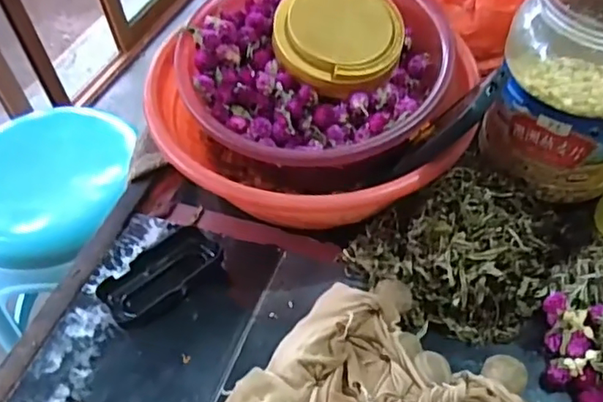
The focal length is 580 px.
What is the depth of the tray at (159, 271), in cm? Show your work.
Edge pixels: (112, 316), (213, 240)
Physical size ~ 11.3 cm
Apparent size = sqrt((213 - 112)**2 + (316 - 240)**2) = 126 px
Depth = focal length * physical size / apparent size = 580 * 11.3 / 126 = 52.0 cm
